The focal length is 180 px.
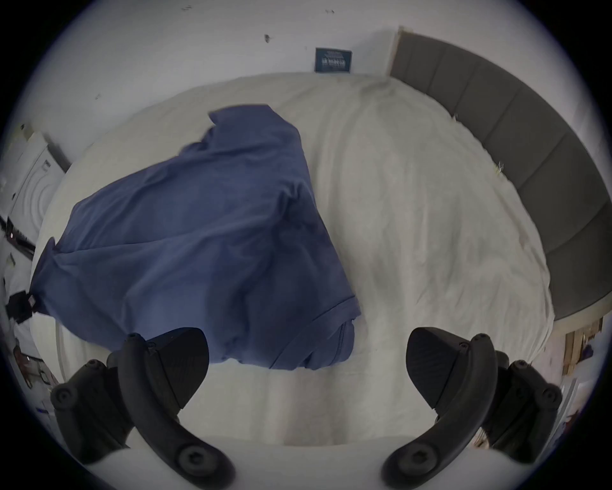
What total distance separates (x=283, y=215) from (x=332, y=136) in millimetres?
174

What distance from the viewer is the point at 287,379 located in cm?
13.4

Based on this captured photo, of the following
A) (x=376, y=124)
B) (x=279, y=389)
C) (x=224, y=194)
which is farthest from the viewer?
(x=376, y=124)

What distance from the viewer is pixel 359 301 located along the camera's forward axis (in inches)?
6.46

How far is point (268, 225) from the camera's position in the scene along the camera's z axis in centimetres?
18.9

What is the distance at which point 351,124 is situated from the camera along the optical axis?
0.912 feet

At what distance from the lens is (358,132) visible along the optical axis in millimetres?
266

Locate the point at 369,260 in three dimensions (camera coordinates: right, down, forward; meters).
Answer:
(0.066, 0.016, 0.181)

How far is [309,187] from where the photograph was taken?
0.21 metres

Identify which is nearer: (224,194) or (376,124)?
(224,194)

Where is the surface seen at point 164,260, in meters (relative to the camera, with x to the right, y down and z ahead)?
(-0.186, 0.019, 0.191)

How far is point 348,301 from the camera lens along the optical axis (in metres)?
0.15

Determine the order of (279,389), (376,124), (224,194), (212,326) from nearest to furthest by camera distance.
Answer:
(279,389) < (212,326) < (224,194) < (376,124)

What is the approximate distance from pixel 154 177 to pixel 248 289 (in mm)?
234

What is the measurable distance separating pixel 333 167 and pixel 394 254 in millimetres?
139

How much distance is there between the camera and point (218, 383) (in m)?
0.13

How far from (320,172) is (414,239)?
147 millimetres

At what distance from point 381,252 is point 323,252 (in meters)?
0.07

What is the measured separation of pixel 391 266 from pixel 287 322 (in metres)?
0.12

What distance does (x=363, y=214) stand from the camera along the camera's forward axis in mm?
202

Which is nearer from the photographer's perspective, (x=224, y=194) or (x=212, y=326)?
(x=212, y=326)

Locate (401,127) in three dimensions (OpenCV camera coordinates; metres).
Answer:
(0.195, -0.239, 0.284)

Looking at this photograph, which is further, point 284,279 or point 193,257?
point 193,257
